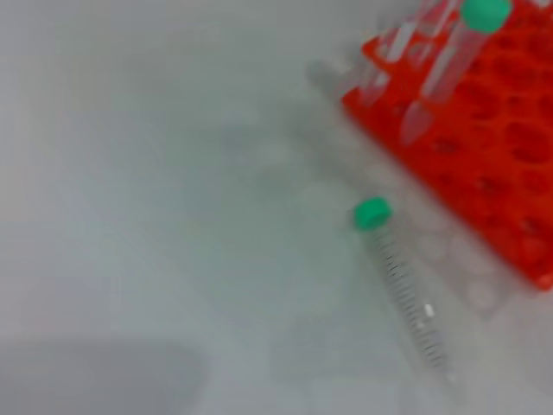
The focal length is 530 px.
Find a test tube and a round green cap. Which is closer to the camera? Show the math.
Test tube: at (482, 17), depth ~ 23.4 cm
Round green cap: at (371, 213), depth ~ 29.2 cm
Compare the depths: 23.4 < 29.2
Closer to the camera: test tube
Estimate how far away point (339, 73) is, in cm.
35.8
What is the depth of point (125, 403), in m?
0.238
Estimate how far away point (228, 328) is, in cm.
26.2
